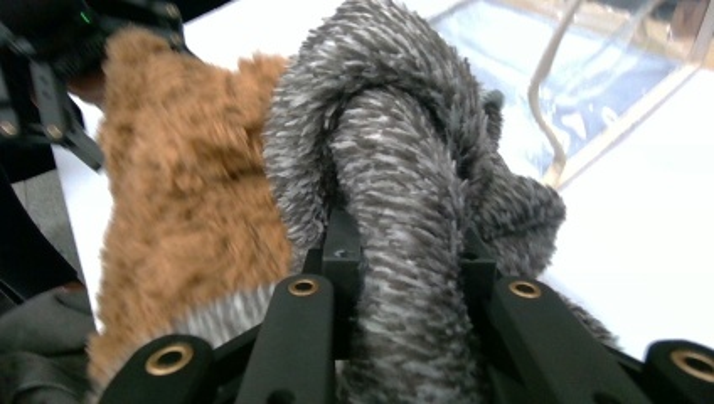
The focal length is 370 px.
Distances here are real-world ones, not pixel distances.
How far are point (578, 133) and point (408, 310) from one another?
281mm

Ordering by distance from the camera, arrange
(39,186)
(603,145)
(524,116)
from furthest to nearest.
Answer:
(39,186), (524,116), (603,145)

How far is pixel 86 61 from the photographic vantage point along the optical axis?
0.240 metres

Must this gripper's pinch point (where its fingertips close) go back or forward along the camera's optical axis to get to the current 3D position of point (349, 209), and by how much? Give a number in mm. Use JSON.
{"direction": "back", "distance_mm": 24}

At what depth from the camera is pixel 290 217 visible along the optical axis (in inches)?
3.87

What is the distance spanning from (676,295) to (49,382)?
440 mm

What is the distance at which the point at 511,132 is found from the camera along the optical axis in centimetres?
29.7

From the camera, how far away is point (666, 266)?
0.700 feet

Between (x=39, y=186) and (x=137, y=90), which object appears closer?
(x=137, y=90)

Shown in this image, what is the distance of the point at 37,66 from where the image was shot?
0.216 meters

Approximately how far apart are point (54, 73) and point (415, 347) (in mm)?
268

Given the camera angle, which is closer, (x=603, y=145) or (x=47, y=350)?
(x=603, y=145)

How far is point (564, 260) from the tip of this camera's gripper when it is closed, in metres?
0.169

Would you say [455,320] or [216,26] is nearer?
[455,320]

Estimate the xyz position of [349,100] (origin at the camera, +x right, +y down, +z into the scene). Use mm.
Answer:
(-2, -24, 86)

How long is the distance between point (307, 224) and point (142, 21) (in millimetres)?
229

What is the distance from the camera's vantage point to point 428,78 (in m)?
0.083

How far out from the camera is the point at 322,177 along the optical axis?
0.093 m

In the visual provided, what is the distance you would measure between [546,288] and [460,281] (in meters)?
0.016

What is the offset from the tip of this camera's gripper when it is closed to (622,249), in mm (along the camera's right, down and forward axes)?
(155, 21, 112)

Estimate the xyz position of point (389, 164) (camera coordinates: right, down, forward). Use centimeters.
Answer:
(0.7, -0.8, 8.0)

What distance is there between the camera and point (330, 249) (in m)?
0.077

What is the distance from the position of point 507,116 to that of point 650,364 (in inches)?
11.21

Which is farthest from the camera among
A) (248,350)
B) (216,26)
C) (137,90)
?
(216,26)

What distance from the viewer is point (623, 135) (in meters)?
0.275

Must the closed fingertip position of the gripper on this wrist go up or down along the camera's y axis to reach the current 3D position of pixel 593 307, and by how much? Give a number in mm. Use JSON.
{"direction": "down", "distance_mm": 51}

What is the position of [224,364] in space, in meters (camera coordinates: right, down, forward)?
(-0.023, 0.029, 0.064)
